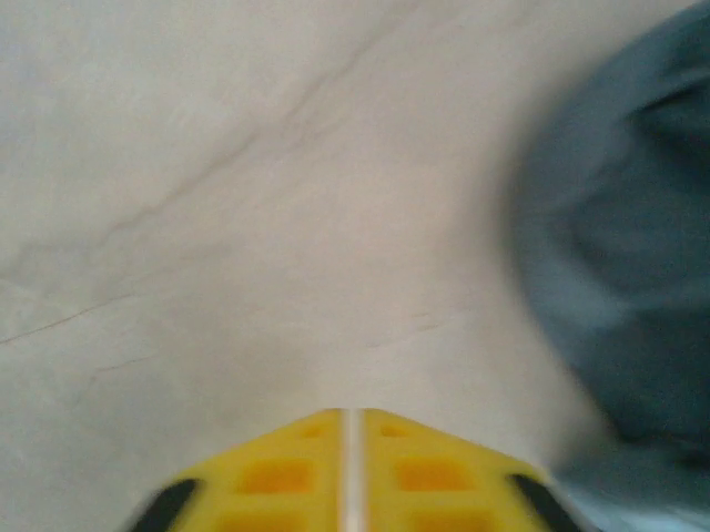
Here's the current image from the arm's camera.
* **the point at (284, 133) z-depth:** 11.9 cm
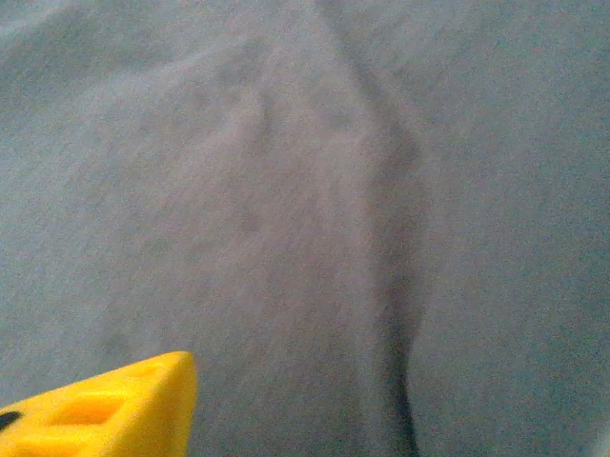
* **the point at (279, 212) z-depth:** 13.2 cm
